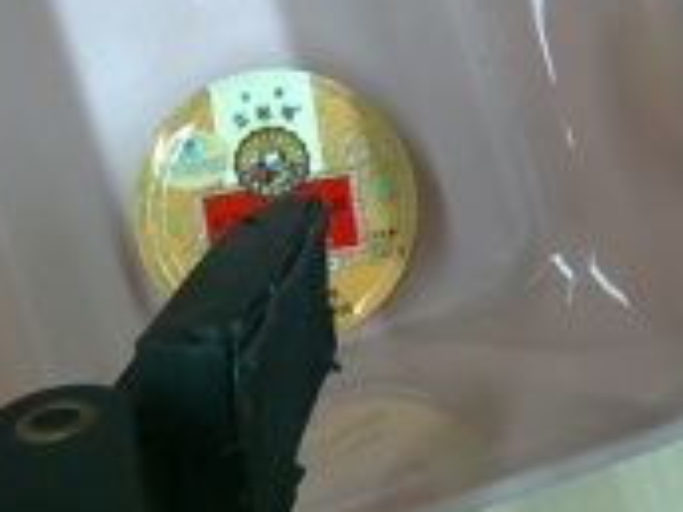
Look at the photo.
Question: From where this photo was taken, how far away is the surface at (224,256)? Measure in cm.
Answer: 9.0 cm

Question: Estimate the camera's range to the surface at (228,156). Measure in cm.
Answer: 21.5 cm

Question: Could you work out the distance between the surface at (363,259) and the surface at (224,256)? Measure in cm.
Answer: 12.7 cm

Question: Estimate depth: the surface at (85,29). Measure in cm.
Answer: 23.7 cm

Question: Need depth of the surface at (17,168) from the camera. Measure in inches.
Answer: 9.4 in

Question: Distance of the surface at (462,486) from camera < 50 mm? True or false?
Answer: false

